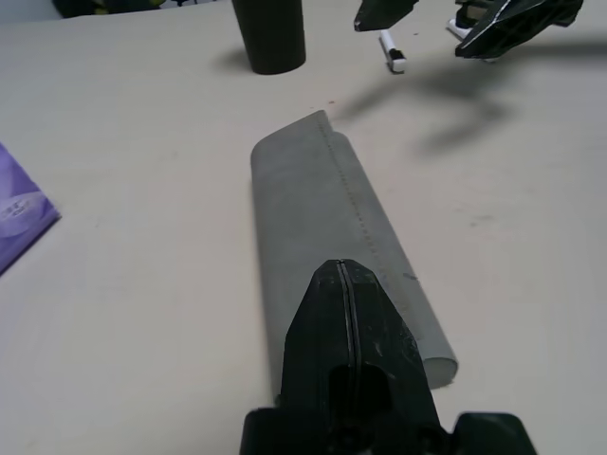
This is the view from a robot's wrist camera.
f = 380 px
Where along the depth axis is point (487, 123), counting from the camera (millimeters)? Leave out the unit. 254
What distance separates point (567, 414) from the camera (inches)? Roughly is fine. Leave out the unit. 5
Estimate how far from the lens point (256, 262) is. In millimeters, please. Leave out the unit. 193
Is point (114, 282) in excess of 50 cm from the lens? no
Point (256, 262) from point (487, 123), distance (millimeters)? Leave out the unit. 187
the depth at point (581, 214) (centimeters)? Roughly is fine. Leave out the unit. 18
